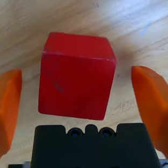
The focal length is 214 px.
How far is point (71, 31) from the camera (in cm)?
14.7
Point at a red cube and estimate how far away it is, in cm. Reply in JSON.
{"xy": [76, 75], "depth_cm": 11.5}
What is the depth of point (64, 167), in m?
0.066
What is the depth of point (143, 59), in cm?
15.2
